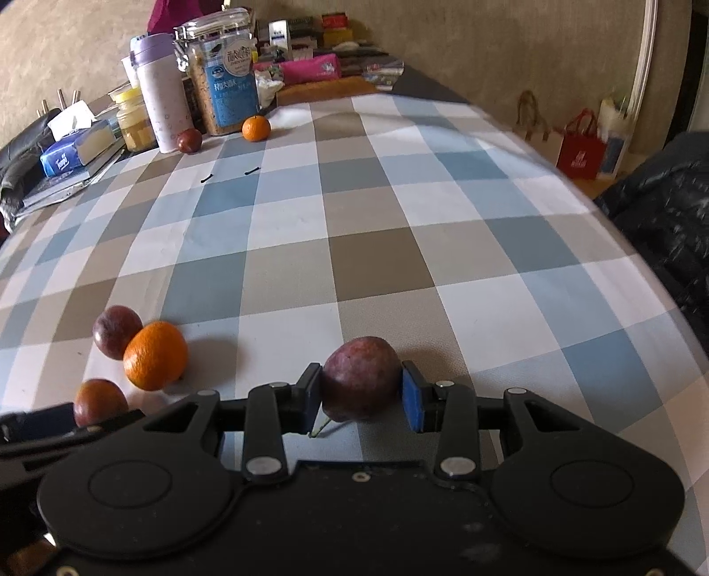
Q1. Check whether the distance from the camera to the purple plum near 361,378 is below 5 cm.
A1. no

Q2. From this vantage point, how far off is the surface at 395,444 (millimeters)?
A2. 145 mm

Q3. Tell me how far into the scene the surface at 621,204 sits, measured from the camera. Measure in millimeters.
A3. 551 mm

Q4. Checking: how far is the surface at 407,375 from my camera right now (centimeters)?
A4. 11.9 cm

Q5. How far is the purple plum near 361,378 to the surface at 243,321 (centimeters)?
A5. 10.5 cm

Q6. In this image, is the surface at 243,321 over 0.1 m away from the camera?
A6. yes

